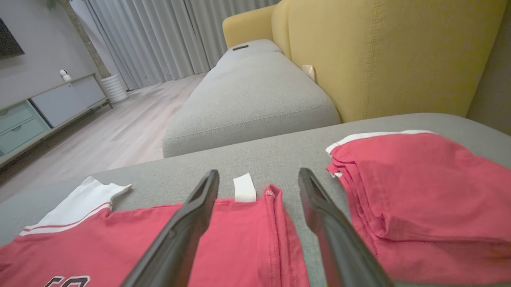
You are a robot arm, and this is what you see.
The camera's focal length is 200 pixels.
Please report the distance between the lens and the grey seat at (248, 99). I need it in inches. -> about 24.8 inches
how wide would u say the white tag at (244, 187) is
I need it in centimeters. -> about 2.6 centimeters
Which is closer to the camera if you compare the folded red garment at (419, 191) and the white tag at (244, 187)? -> the folded red garment
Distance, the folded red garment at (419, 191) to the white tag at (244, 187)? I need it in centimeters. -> about 18.4 centimeters
